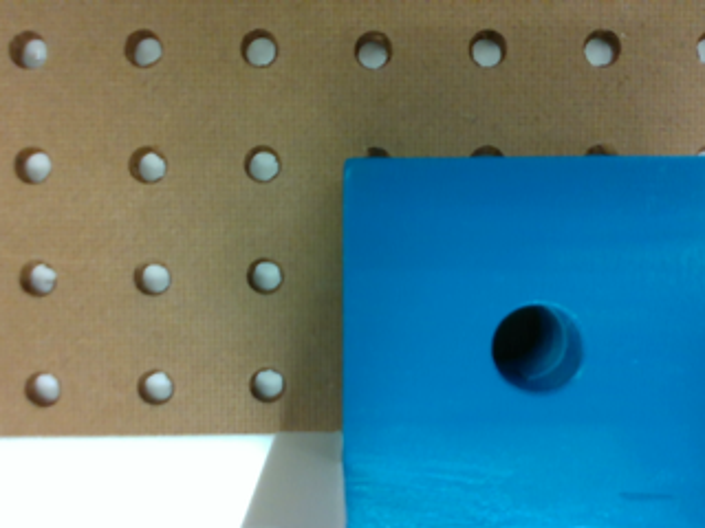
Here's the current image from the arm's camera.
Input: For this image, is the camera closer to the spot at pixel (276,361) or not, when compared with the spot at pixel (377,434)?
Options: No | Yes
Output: No
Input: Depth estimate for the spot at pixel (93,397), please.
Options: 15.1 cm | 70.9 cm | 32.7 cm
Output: 15.1 cm
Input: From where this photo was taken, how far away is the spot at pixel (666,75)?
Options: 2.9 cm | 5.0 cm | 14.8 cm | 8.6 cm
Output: 14.8 cm
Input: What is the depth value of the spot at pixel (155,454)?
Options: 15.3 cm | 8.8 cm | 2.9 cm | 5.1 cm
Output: 15.3 cm
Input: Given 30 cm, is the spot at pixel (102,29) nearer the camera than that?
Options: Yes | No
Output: Yes
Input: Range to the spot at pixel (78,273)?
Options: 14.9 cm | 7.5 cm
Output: 14.9 cm
